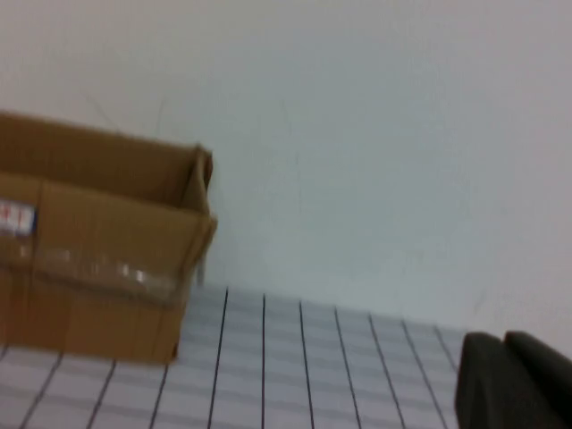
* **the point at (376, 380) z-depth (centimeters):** 60.2
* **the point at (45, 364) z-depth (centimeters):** 49.1
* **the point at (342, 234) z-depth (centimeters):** 66.2
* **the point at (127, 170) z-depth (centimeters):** 56.7
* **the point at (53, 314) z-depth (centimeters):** 47.7
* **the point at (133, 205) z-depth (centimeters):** 41.9
